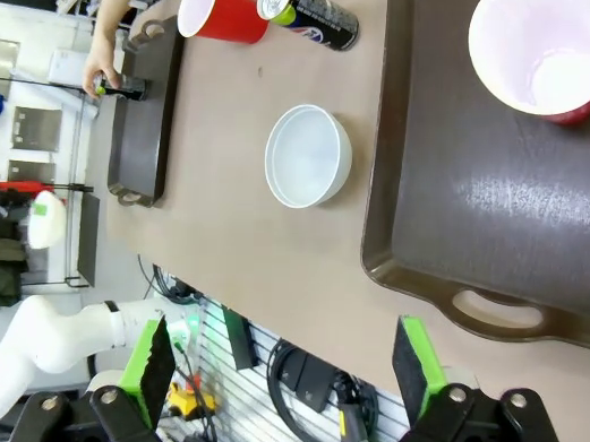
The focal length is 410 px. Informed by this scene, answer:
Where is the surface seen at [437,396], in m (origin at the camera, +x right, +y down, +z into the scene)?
(0.036, 0.043, 0.091)

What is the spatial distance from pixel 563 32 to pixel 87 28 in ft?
14.832

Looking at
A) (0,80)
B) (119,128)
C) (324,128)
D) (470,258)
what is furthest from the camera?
(0,80)

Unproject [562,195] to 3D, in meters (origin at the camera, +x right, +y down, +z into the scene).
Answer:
(0.218, -0.020, 0.286)

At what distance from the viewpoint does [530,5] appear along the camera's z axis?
222 mm

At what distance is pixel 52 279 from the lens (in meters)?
4.091

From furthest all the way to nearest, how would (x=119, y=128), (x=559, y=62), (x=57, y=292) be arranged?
1. (x=57, y=292)
2. (x=119, y=128)
3. (x=559, y=62)

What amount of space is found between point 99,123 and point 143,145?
3.677 m

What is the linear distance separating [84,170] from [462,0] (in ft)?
14.767

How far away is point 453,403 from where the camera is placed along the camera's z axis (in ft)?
0.287

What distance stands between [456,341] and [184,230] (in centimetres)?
50.1

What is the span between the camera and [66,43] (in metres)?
3.497

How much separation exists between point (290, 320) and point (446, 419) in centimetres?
44.4

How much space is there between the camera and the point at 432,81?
37.2cm

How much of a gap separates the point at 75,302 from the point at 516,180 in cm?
497.4

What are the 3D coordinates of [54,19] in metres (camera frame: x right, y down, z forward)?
(-2.433, -2.051, 3.327)

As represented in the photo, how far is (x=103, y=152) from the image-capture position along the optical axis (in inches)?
148.90

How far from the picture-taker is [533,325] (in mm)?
295

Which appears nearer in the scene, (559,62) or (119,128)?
(559,62)

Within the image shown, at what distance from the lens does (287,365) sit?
0.708 metres

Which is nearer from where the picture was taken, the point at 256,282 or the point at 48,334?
the point at 256,282

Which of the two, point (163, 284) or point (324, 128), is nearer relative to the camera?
point (324, 128)

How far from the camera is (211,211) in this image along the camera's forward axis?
644 millimetres
